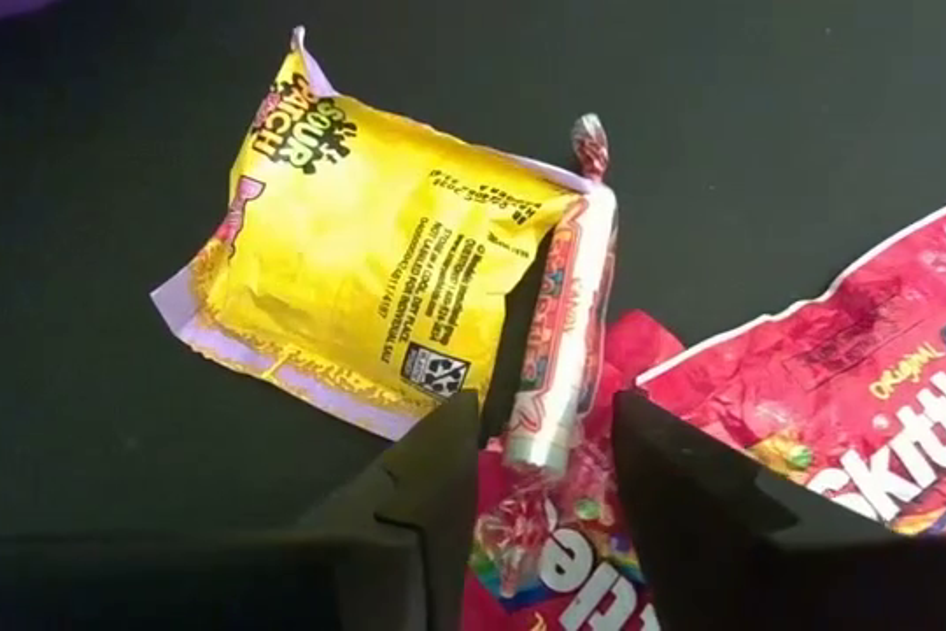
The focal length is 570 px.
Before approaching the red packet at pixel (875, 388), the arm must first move 61 millimeters to the right and 5 millimeters up.
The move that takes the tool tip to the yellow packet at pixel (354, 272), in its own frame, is 40 millimeters to the left, 24 millimeters up and 14 millimeters forward.
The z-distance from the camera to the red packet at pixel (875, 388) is 108 millimeters.
